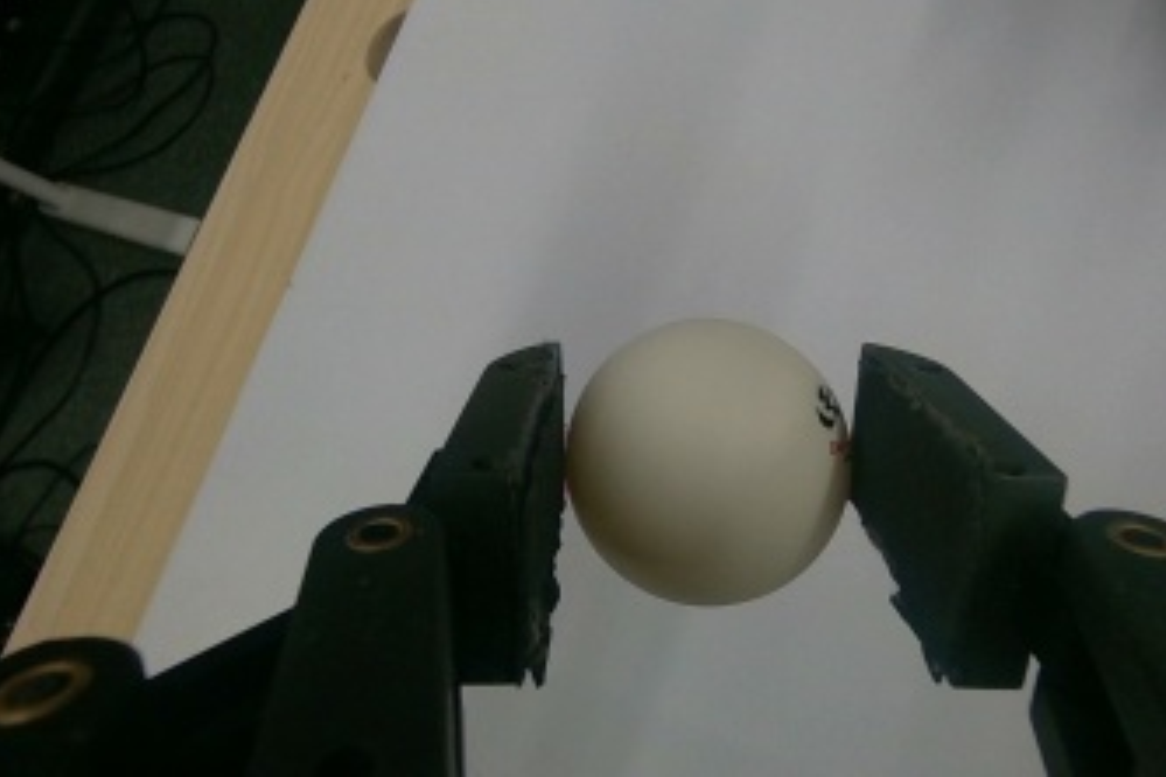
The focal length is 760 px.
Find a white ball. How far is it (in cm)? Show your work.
Position in the image: (709, 470)
Opposite edges: (568, 462), (845, 462)
Size in pixels = 845 - 568 = 277 px
Actual size ≈ 3.3 cm
Distance from the camera = focal length × actual size / size in pixels = 760 × 3.3 / 277 = 9.1 cm
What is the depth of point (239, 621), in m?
0.340
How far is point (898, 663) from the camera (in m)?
0.265
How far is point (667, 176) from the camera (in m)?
0.343
